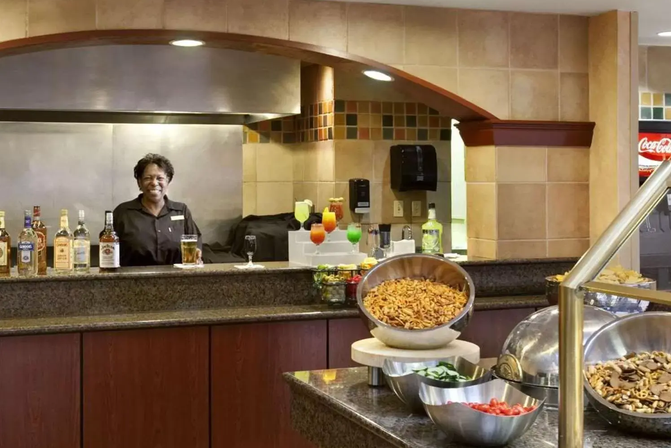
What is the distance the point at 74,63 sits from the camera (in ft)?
19.8

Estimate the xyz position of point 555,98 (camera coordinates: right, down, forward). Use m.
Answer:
(1.35, -0.77, 5.81)

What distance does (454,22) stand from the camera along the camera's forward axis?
18.2 feet

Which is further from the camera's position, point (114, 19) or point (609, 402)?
point (114, 19)

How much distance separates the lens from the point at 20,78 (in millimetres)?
5934

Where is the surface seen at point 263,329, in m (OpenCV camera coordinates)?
(-0.36, 0.53, 4.57)

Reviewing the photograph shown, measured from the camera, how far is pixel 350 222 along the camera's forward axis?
24.3 feet

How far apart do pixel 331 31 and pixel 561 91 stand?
157 centimetres

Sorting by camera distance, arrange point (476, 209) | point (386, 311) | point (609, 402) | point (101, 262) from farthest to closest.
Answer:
point (476, 209)
point (101, 262)
point (386, 311)
point (609, 402)

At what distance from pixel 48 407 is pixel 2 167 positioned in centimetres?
308

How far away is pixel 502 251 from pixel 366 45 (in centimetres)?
149

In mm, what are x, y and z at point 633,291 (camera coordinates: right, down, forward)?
(576, 132, 1825)

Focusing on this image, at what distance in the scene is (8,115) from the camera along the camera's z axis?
21.6 ft

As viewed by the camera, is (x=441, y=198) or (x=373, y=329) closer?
(x=373, y=329)

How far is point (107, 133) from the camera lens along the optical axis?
6.98m

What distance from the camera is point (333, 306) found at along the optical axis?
4816 mm

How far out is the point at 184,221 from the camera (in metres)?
5.82

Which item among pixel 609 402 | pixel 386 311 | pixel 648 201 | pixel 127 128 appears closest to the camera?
pixel 648 201

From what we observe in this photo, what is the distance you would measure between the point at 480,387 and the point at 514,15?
3828mm

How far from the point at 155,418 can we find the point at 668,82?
5.21m

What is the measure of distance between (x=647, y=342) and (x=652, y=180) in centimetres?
78

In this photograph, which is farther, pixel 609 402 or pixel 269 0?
pixel 269 0

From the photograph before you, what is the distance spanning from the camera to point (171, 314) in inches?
180
